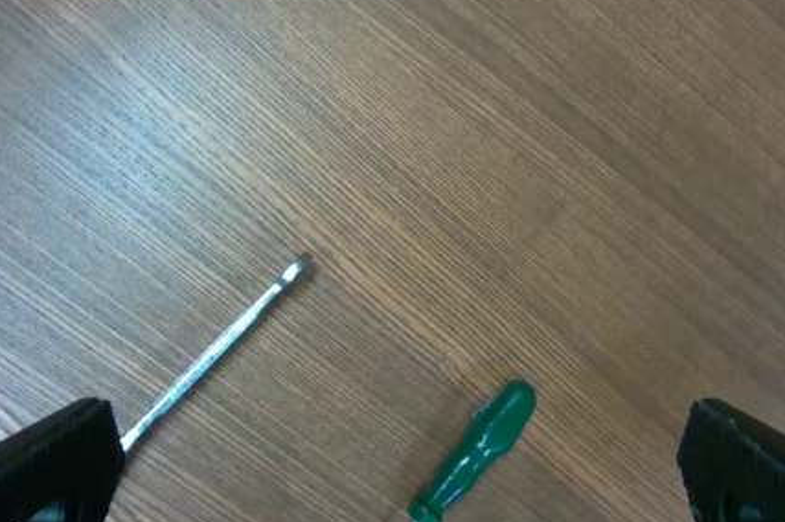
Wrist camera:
the thin metal shaft located at (296,271) lateral position vs fingertips: left by 1.8 inches
L/R of the green-handled screwdriver w.r.t. gripper: right
gripper advance needed to reach the thin metal shaft located at (296,271): 6.0 inches
depth at the green-handled screwdriver: 10.1 inches
